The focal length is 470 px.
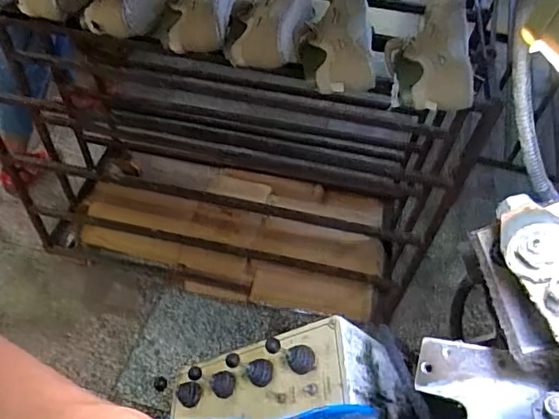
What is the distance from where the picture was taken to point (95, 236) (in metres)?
1.59

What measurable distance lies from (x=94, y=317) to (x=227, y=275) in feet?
1.47

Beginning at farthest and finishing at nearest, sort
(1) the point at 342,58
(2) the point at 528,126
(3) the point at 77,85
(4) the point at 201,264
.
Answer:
(4) the point at 201,264 → (3) the point at 77,85 → (1) the point at 342,58 → (2) the point at 528,126

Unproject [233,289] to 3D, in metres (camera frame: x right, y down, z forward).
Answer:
(-0.152, 0.263, 1.564)

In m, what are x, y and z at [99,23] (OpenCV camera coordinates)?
(-0.329, -0.341, 0.852)

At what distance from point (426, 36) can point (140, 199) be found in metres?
1.16

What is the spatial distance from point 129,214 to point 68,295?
340 mm

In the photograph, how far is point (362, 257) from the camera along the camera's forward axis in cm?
158.4

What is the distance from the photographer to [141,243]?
5.148 ft

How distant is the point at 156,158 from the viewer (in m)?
1.91

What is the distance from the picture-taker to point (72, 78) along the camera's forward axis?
1.36 metres

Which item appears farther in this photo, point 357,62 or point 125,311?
point 125,311

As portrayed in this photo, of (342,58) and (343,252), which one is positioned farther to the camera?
(343,252)

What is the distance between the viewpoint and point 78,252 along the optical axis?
1596 millimetres

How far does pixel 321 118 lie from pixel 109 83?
634 millimetres

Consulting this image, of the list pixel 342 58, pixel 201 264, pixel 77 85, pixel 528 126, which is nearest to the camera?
pixel 528 126

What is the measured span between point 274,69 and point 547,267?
25.52 inches

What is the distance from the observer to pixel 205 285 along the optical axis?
61.89 inches

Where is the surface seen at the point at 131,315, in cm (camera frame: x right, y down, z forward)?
(-48.3, 34.6, 155.1)

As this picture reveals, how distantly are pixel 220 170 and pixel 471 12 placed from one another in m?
1.07

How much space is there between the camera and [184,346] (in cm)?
150.5

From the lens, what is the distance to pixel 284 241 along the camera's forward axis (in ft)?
5.28
